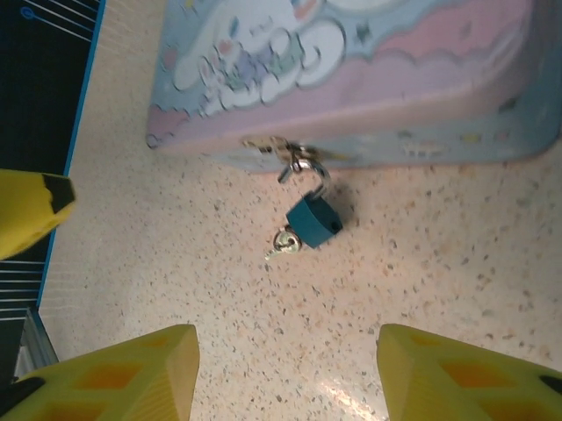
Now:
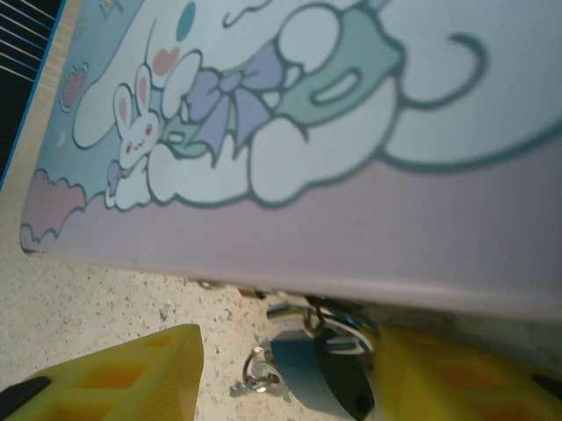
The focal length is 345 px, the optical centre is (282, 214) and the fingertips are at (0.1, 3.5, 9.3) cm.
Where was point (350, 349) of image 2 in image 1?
[319, 190]
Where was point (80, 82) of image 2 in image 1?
[173, 54]
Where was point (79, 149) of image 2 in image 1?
[179, 91]
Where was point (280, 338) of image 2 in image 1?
[290, 210]
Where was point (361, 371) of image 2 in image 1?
[330, 208]
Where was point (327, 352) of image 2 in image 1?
[311, 199]
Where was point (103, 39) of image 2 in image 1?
[186, 29]
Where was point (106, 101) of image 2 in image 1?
[193, 65]
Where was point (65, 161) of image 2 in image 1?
[171, 98]
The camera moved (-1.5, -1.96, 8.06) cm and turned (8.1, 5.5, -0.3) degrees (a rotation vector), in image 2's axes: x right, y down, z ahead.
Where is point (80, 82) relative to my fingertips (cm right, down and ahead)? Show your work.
In image 1: (173, 54)
Lens distortion: small
Without the rotation = (173, 54) rotated by (-8.1, -5.5, 0.3) degrees = (143, 105)
Parallax in x = 143 − 80 = 63 px
Pixels from centre = 143 − 282 = -139 px
Depth = (focal length × move right − pixels from centre × move ahead) / parallax = (345 × (-1.5) − (-139) × 8.06) / 63 = (-517.5 − (-1120.34)) / 63 = 602.84 / 63 = 9.6 cm
Right of the camera = (x − centre x) × depth / focal length = (80 − 282) × 9.6 / 345 = -5.6 cm
Down from the camera = (y − centre y) × depth / focal length = (82 − 214) × 9.6 / 345 = -3.7 cm
From the fingertips = (right, down, depth) − fingertips = (-5.6, -3.7, 9.6) − (0.1, 3.5, 9.3) = (-5.7, -7.2, 0.3) cm
Would closing now pinch that exact spot? no
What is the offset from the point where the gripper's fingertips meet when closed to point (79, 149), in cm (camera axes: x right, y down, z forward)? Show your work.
In image 1: (179, 91)
Lens distortion: small
Without the rotation = (179, 91) rotated by (-8.1, -5.5, 0.3) degrees = (147, 140)
Parallax in x = 147 − 79 = 68 px
Pixels from centre = 147 − 282 = -135 px
Depth = (focal length × move right − pixels from centre × move ahead) / parallax = (345 × (-1.5) − (-135) × 8.06) / 68 = (-517.5 − (-1088.1)) / 68 = 570.6 / 68 = 8.4 cm
Right of the camera = (x − centre x) × depth / focal length = (79 − 282) × 8.4 / 345 = -4.9 cm
Down from the camera = (y − centre y) × depth / focal length = (149 − 214) × 8.4 / 345 = -1.6 cm
From the fingertips = (right, down, depth) − fingertips = (-4.9, -1.6, 8.4) − (0.1, 3.5, 9.3) = (-5.0, -5.1, -0.9) cm
Would closing now pinch that exact spot? no
